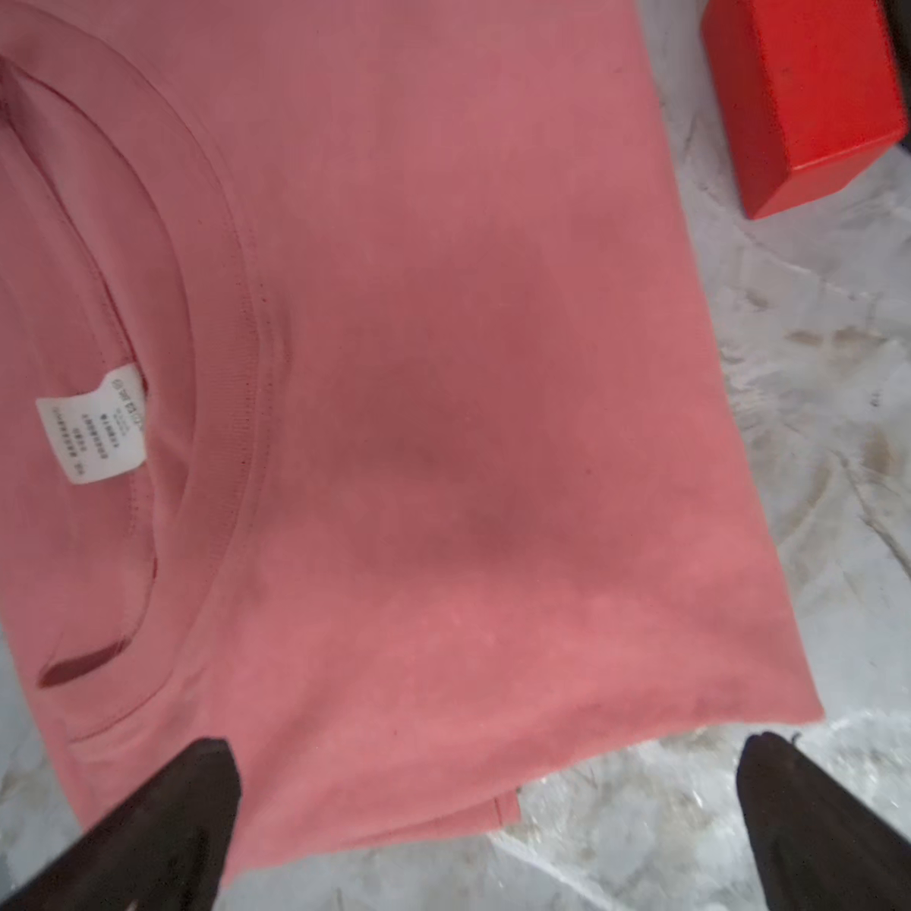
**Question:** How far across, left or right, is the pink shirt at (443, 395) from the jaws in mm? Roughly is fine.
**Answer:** Should be 14 millimeters left.

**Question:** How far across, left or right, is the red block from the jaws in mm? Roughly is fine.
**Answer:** Should be 76 millimeters right.

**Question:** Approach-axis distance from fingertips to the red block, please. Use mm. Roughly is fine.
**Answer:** Approx. 88 millimeters.

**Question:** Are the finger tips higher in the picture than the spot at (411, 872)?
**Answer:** Yes.

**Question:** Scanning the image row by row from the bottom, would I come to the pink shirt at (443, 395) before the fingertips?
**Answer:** No.

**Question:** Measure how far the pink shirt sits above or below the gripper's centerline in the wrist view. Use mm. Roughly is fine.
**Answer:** Around 39 millimeters up, I think.

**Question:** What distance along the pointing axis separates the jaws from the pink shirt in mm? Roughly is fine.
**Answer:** 77 millimeters in the pointing direction.

